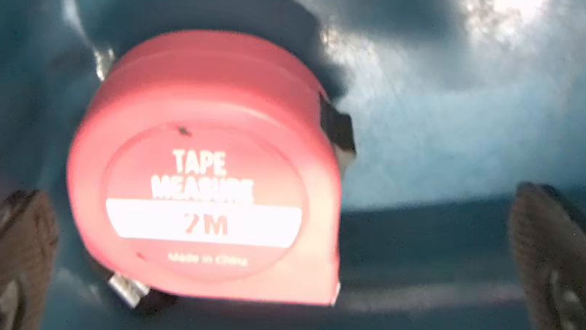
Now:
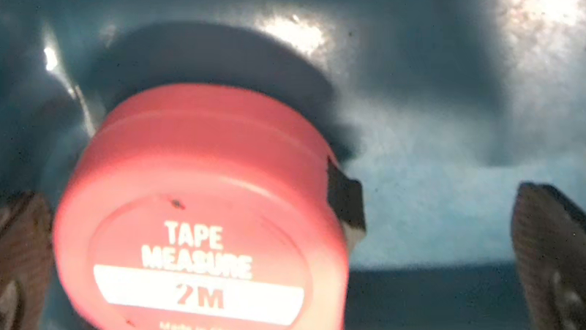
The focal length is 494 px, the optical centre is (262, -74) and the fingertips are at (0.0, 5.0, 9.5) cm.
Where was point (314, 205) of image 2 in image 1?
[309, 129]
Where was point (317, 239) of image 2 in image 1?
[312, 160]
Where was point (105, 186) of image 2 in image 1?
[118, 119]
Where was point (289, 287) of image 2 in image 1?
[287, 208]
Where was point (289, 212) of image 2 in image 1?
[286, 134]
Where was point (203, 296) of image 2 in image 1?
[209, 224]
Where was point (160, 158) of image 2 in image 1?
[168, 90]
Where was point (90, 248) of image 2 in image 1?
[103, 182]
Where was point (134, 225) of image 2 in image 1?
[145, 156]
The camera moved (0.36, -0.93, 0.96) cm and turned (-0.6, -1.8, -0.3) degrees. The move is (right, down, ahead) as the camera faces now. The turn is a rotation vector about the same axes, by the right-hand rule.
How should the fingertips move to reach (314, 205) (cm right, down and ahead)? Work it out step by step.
In image 1: (309, 129)
Lens distortion: small
With the camera's turn undone = (309, 129) rotated by (0.6, 1.8, 0.3) degrees = (323, 124)
Disparity in y = 124 − 205 = -81 px
Pixels from centre = 124 − (-74) = 198 px
Depth = (focal length × move down − pixels from centre × move ahead) ÷ disparity = (494 × (-0.93) − 198 × 0.96) ÷ (-81) = (-459.42 − 190.08) ÷ (-81) = -649.5 ÷ (-81) = 8.0 cm
Right of the camera ≈ 0.8 cm
Down from the camera ≈ 4.2 cm
From the fingertips = (right, down, depth) − fingertips = (0.8, 4.2, 8.0) − (0.0, 5.0, 9.5) = (0.8, -0.8, -1.5) cm
Between the fingers? maybe
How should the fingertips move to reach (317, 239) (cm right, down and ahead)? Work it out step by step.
In image 1: (312, 160)
Lens distortion: small
With the camera's turn undone = (312, 160) rotated by (0.6, 1.8, 0.3) degrees = (326, 155)
Disparity in y = 155 − 239 = -84 px
Pixels from centre = 155 − (-74) = 229 px
Depth = (focal length × move down − pixels from centre × move ahead) ÷ disparity = (494 × (-0.93) − 229 × 0.96) ÷ (-84) = (-459.42 − 219.84) ÷ (-84) = -679.26 ÷ (-84) = 8.1 cm
Right of the camera ≈ 0.9 cm
Down from the camera ≈ 4.8 cm
From the fingertips = (right, down, depth) − fingertips = (0.9, 4.8, 8.1) − (0.0, 5.0, 9.5) = (0.9, -0.2, -1.4) cm
Between the fingers? yes
